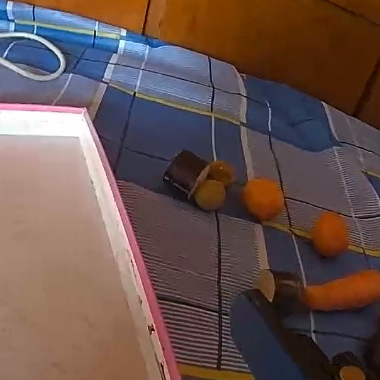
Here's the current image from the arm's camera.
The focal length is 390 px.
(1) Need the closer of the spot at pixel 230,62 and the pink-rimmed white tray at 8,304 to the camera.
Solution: Pretty sure it's the pink-rimmed white tray at 8,304.
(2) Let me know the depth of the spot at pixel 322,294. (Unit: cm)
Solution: 27.6 cm from the camera.
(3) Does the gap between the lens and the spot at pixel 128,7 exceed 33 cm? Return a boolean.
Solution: True
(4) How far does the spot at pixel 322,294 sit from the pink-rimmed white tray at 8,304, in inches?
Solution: It's about 8.7 in.
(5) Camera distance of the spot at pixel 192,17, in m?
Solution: The spot at pixel 192,17 sits about 0.534 m away.
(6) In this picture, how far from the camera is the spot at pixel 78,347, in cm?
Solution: The spot at pixel 78,347 sits about 19.7 cm away.
